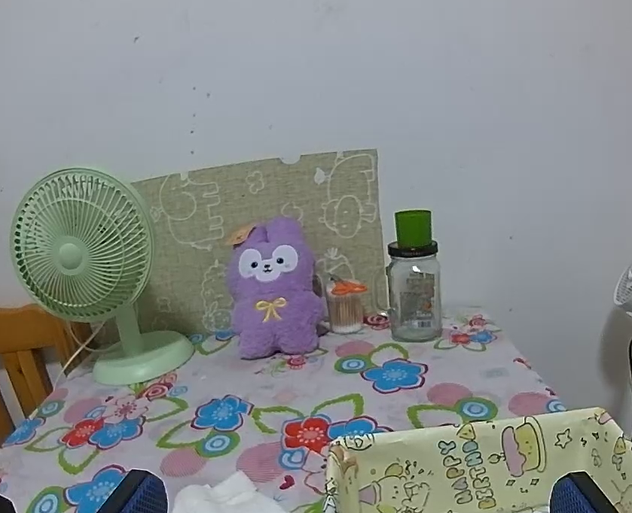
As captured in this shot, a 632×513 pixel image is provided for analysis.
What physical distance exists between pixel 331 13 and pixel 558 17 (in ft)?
1.314

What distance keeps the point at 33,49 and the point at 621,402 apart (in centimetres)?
140.5

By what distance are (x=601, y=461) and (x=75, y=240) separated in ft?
1.987

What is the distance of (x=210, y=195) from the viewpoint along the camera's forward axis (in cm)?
76.5

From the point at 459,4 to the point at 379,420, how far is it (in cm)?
67.4

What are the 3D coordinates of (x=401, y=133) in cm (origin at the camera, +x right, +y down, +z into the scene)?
(13.6, -20.5, 73.7)

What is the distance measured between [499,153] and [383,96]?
21.5 cm

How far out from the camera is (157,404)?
560mm

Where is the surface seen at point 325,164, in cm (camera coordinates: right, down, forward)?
(1.4, -15.2, 75.2)

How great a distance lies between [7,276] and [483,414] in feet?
2.894

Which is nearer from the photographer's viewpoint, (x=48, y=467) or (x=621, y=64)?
(x=48, y=467)

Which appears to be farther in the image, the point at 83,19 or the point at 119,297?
the point at 83,19

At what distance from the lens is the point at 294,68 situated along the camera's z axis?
719mm

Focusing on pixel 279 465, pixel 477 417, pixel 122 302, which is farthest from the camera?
pixel 122 302

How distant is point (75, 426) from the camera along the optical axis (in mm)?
524

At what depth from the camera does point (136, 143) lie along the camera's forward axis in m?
0.746

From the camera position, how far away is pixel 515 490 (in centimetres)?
27.1

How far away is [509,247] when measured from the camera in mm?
766

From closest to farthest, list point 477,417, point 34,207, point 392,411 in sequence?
point 477,417 < point 392,411 < point 34,207

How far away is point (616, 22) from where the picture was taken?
0.667 metres

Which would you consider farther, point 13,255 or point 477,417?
point 13,255

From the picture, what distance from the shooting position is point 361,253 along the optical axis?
30.70 inches

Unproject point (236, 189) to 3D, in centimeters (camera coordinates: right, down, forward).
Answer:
(-13.2, -11.3, 76.3)
